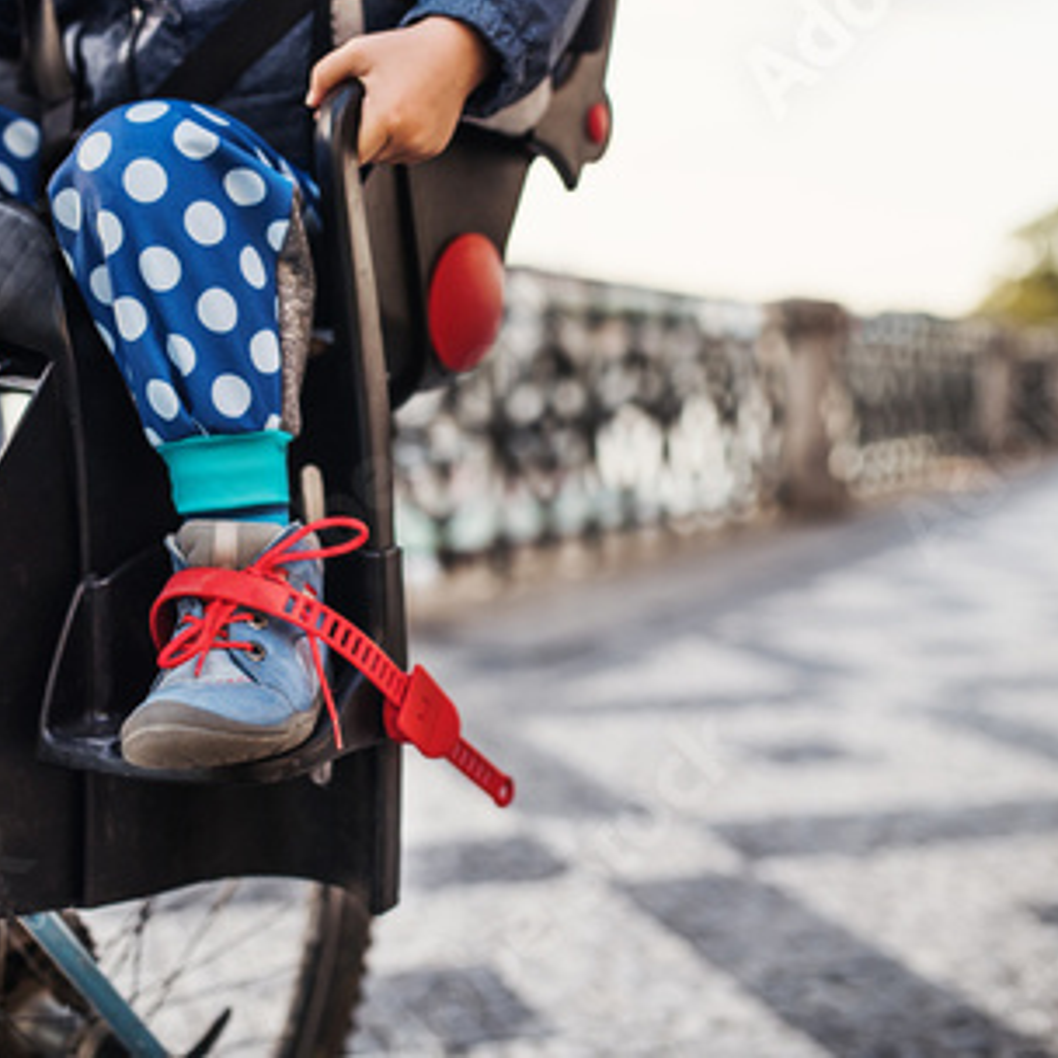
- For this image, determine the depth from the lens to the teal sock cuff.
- ~37.1 in
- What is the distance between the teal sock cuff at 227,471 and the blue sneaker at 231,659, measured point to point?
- ~3.6 in
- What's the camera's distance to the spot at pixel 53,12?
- ~43.3 in
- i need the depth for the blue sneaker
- ~36.1 in
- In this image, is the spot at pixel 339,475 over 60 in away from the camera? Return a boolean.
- False
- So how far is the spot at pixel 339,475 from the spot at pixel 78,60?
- ~11.4 in
